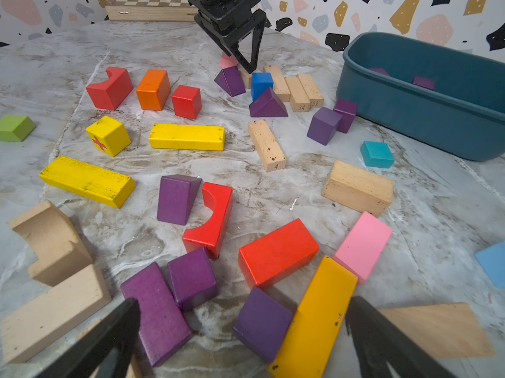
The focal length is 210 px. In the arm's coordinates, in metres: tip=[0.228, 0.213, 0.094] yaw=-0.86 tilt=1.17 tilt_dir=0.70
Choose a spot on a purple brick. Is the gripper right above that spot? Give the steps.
Purple brick: at (178, 191)
Spot straight below the gripper: (243, 329)
Gap right in the image ≈ -0.062 m
Gap up in the image ≈ 0.105 m
Image right, in the arm's axes = (cos(yaw), sin(yaw)) = (cos(-0.86), sin(-0.86)) = (0.652, -0.758)
Image up, in the arm's axes = (-sin(yaw), cos(yaw)) = (0.758, 0.652)
Move = gap right * image right + gap up * image up = -0.062 * (0.652, -0.758) + 0.105 * (0.758, 0.652) = (0.039, 0.115) m
Target = tip + move = (0.228, 0.213) + (0.039, 0.115) = (0.267, 0.328) m
Distance to move = sqrt(0.039^2 + 0.115^2) = 0.121 m
Lined up (within 0.02 m)? 0.121 >= 0.02, so no
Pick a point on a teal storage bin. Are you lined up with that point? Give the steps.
Teal storage bin: at (468, 116)
Spot straight below the gripper: (243, 329)
Gap right in the image ≈ 0.256 m
Gap up in the image ≈ 0.196 m
Image right, in the arm's axes = (cos(yaw), sin(yaw)) = (cos(-0.86), sin(-0.86)) = (0.652, -0.758)
Image up, in the arm's axes = (-sin(yaw), cos(yaw)) = (0.758, 0.652)
Move = gap right * image right + gap up * image up = 0.256 * (0.652, -0.758) + 0.196 * (0.758, 0.652) = (0.315, -0.066) m
Target = tip + move = (0.228, 0.213) + (0.315, -0.066) = (0.543, 0.147) m
Distance to move = sqrt(0.315^2 + (-0.066)^2) = 0.322 m
Lined up (within 0.02 m)? 0.322 >= 0.02, so no
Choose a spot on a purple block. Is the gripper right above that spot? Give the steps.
Purple block: at (165, 334)
Spot straight below the gripper: (243, 329)
Gap right in the image ≈ -0.052 m
Gap up in the image ≈ 0.000 m
Image right, in the arm's axes = (cos(yaw), sin(yaw)) = (cos(-0.86), sin(-0.86)) = (0.652, -0.758)
Image up, in the arm's axes = (-sin(yaw), cos(yaw)) = (0.758, 0.652)
Move = gap right * image right + gap up * image up = -0.052 * (0.652, -0.758) + 0.000 * (0.758, 0.652) = (-0.034, 0.039) m
Target = tip + move = (0.228, 0.213) + (-0.034, 0.039) = (0.194, 0.252) m
Distance to move = sqrt((-0.034)^2 + 0.039^2) = 0.052 m
Lined up (within 0.02 m)? 0.052 >= 0.02, so no
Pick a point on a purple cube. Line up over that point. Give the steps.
Purple cube: at (325, 122)
Spot straight below the gripper: (243, 329)
Gap right in the image ≈ 0.100 m
Gap up in the image ≈ 0.208 m
Image right, in the arm's axes = (cos(yaw), sin(yaw)) = (cos(-0.86), sin(-0.86)) = (0.652, -0.758)
Image up, in the arm's axes = (-sin(yaw), cos(yaw)) = (0.758, 0.652)
Move = gap right * image right + gap up * image up = 0.100 * (0.652, -0.758) + 0.208 * (0.758, 0.652) = (0.223, 0.060) m
Target = tip + move = (0.228, 0.213) + (0.223, 0.060) = (0.451, 0.273) m
Distance to move = sqrt(0.223^2 + 0.060^2) = 0.231 m
Lined up before moving (within 0.02 m)? 0.231 >= 0.02, so no
